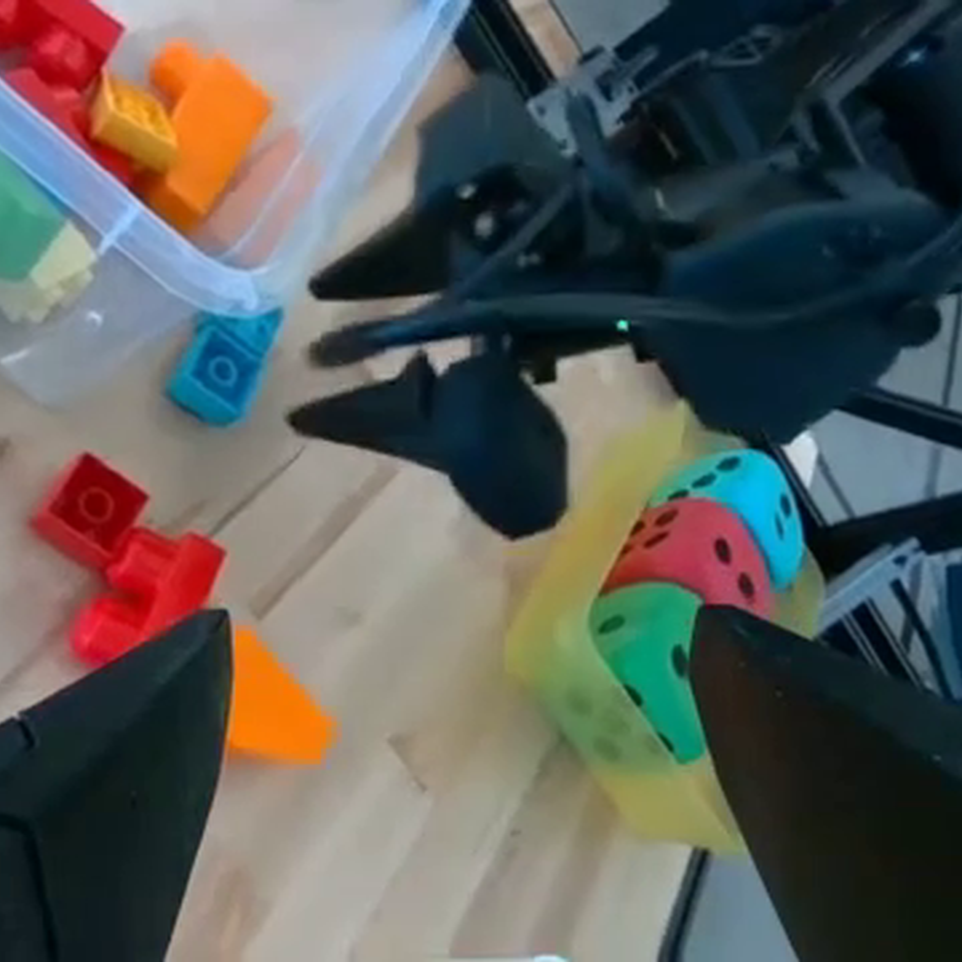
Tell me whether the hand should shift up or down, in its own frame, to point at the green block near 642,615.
Down
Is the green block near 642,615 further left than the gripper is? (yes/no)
No
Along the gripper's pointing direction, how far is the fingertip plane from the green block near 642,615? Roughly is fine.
0.33 meters
